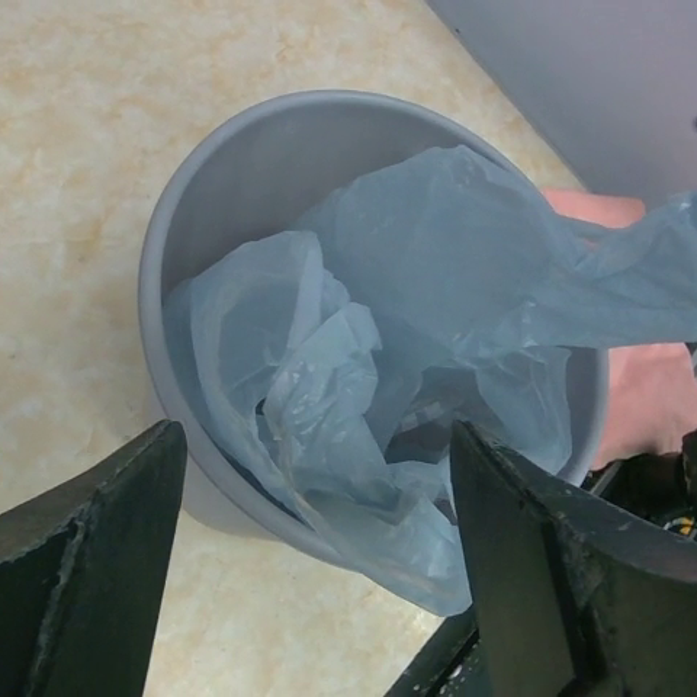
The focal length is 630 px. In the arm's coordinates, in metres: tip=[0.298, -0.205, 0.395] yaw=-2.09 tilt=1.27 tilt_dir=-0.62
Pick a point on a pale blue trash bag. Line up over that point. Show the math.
Pale blue trash bag: pixel (430, 257)
Spot straight below the gripper: (227, 496)
Error right in the image ≈ 0.067 m
Error up in the image ≈ 0.090 m
Image right, in the arm's axes = (cos(yaw), sin(yaw)) = (cos(-2.09), sin(-2.09)) = (-0.496, -0.868)
Image up, in the arm's axes = (-sin(yaw), cos(yaw)) = (0.868, -0.496)
Move = error right * image right + error up * image up = 0.067 * (-0.496, -0.868) + 0.090 * (0.868, -0.496) = (0.045, -0.103) m
New position = tip + move = (0.298, -0.205) + (0.045, -0.103) = (0.343, -0.308) m
Distance to move = sqrt(0.045^2 + (-0.103)^2) = 0.112 m
Lined up before moving (within 0.02 m)? 0.112 >= 0.02, so no
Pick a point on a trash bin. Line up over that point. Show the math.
Trash bin: pixel (311, 138)
Spot straight below the gripper: (227, 496)
Error right in the image ≈ 0.038 m
Error up in the image ≈ 0.196 m
Image right, in the arm's axes = (cos(yaw), sin(yaw)) = (cos(-2.09), sin(-2.09)) = (-0.496, -0.868)
Image up, in the arm's axes = (-sin(yaw), cos(yaw)) = (0.868, -0.496)
Move = error right * image right + error up * image up = 0.038 * (-0.496, -0.868) + 0.196 * (0.868, -0.496) = (0.151, -0.130) m
New position = tip + move = (0.298, -0.205) + (0.151, -0.130) = (0.449, -0.335) m
Distance to move = sqrt(0.151^2 + (-0.130)^2) = 0.199 m
Lined up before moving (within 0.02 m)? 0.199 >= 0.02, so no
